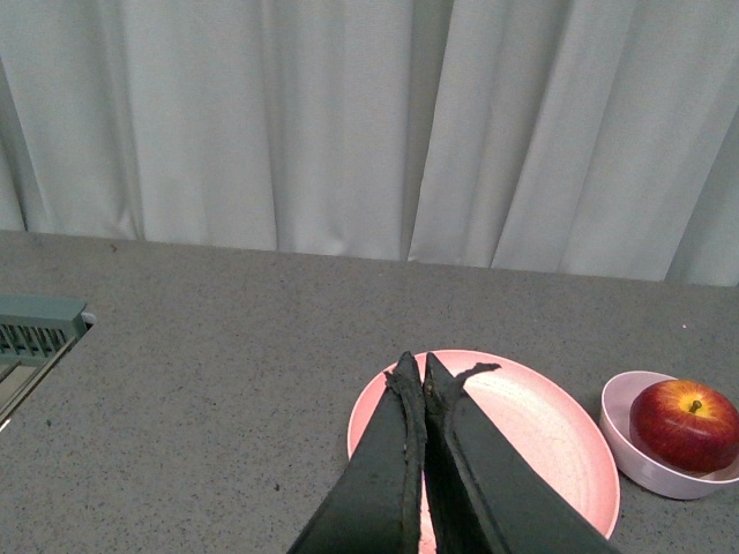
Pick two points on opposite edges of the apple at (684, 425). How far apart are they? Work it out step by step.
Actual size ~ 7.6 cm
Edge pixels: (684, 380), (684, 471)
Apparent size = 471 - 380 = 91 px
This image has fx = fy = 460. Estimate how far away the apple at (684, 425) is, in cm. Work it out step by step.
Depth = focal length * actual size / apparent size = 460 * 7.6 / 91 = 38.4 cm
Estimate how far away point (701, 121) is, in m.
0.563
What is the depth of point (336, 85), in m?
0.570
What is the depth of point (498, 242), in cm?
68.2
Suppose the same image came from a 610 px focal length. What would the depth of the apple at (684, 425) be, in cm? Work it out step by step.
Depth = focal length * actual size / apparent size = 610 * 7.6 / 91 = 50.9 cm
